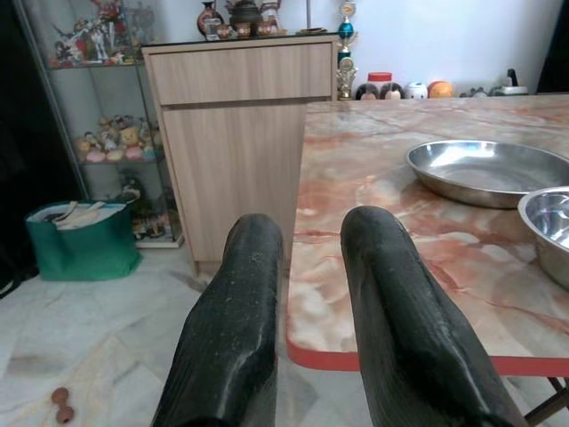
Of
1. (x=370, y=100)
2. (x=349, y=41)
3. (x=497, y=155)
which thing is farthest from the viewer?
(x=349, y=41)

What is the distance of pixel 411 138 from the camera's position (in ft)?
2.181

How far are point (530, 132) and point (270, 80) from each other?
0.713m

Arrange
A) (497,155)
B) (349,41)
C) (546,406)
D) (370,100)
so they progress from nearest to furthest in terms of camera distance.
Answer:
(497,155) → (546,406) → (370,100) → (349,41)

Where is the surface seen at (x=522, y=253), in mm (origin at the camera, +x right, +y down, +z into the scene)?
(213, 38, 325)

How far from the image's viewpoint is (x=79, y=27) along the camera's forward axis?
4.725ft

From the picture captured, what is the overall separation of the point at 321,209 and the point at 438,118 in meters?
0.505

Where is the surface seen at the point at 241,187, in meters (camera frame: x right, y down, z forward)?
(-0.166, -0.087, 1.296)

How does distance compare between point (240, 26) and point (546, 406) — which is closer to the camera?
point (546, 406)

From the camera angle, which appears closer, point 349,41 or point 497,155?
point 497,155

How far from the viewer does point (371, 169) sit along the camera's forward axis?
1.732 ft

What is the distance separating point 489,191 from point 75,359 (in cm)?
130.5

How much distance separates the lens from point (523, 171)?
1.565 feet

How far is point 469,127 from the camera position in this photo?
71.8cm

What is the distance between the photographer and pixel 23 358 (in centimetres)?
118.5

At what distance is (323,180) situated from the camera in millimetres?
504

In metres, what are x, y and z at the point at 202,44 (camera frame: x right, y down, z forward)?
(-0.253, -0.493, 1.064)

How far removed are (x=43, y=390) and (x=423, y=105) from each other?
1351 mm

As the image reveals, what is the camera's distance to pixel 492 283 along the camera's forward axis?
0.953ft

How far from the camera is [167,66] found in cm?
110.1

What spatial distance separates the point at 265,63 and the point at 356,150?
60.1 cm

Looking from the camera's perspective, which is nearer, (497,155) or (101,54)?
(497,155)

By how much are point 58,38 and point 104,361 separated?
1252mm
